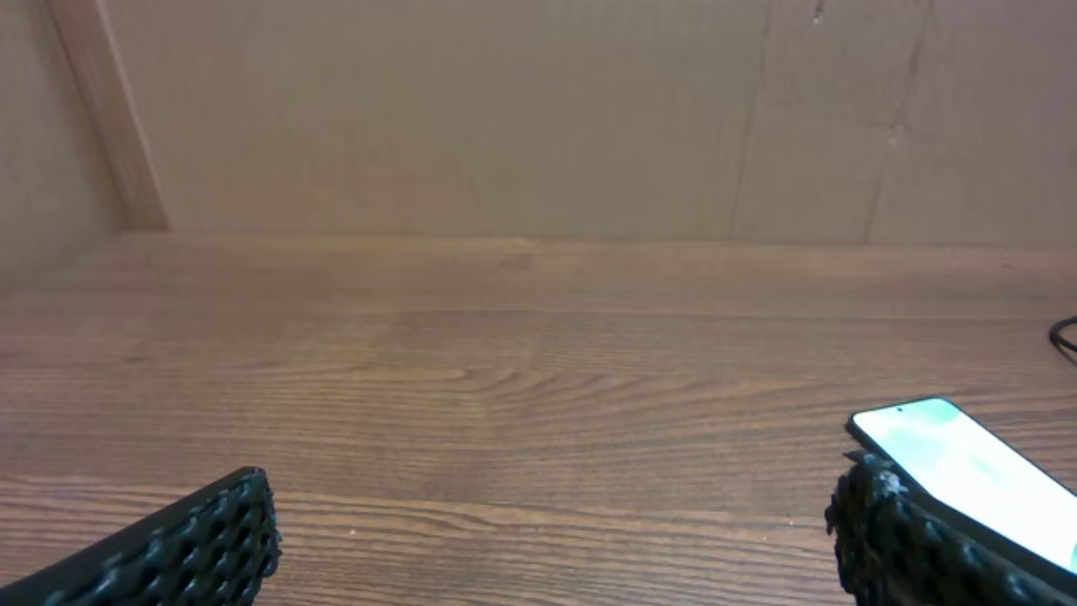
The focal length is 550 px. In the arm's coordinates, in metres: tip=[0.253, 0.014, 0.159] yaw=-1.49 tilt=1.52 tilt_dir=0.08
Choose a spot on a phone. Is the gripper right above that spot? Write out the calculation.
Phone: at (966, 468)
Where the gripper would land: below the image
Offset right in the image: about 0.242 m
Offset up in the image: about 0.157 m
Image right, in the arm's axes = (cos(yaw), sin(yaw)) = (cos(-1.49), sin(-1.49)) = (0.081, -0.997)
Image up, in the arm's axes = (-sin(yaw), cos(yaw)) = (0.997, 0.081)
Move = offset right * image right + offset up * image up = 0.242 * (0.081, -0.997) + 0.157 * (0.997, 0.081) = (0.176, -0.229) m
Target = tip + move = (0.253, 0.014) + (0.176, -0.229) = (0.429, -0.215) m
Distance to move = sqrt(0.176^2 + (-0.229)^2) = 0.289 m
Lined up (within 0.02 m)? 0.289 >= 0.02, so no
